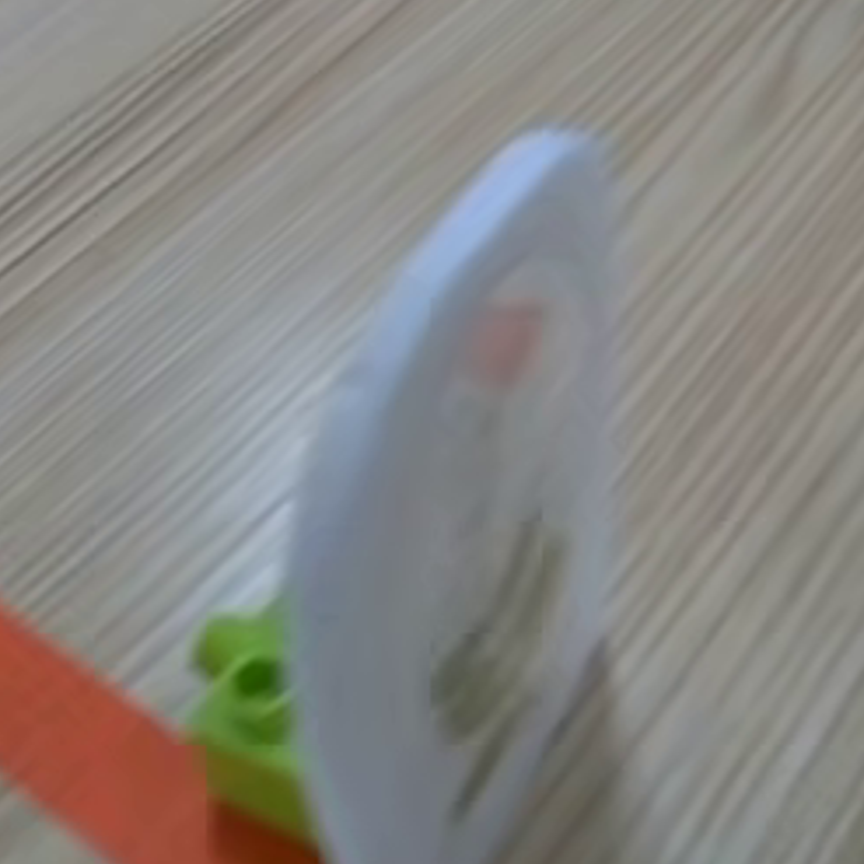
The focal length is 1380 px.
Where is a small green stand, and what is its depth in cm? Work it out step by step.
Position in the image: (253, 722)
Edges: (228, 613), (256, 821)
Size in the image = √((256 - 228)² + (821 - 613)²) = 210 px
True size ≈ 2.9 cm
Depth = focal length × true size / size in the image = 1380 × 2.9 / 210 = 19.1 cm
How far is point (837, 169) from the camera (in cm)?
25.6
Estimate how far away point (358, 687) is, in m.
0.118
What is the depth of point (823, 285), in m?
0.238
